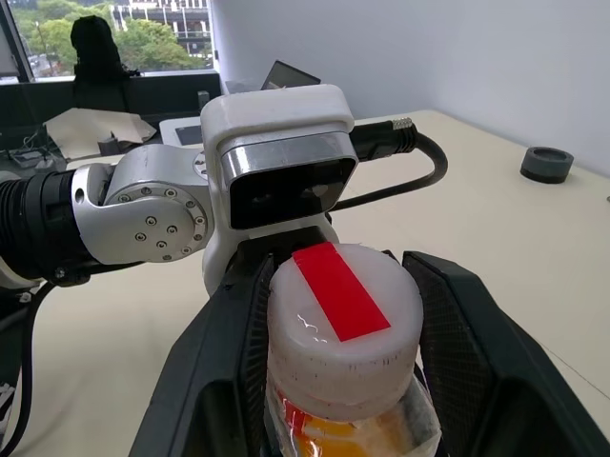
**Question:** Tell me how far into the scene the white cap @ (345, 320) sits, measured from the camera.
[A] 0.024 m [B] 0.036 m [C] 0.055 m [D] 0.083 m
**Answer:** D

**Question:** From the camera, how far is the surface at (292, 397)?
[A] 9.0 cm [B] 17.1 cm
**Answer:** A

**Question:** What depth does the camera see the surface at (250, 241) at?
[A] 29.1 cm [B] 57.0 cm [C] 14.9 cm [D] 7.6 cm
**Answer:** C

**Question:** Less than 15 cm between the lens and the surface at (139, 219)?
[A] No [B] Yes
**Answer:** A

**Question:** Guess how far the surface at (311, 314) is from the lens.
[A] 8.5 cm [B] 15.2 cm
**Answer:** A

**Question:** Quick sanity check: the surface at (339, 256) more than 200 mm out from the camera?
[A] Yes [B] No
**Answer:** B

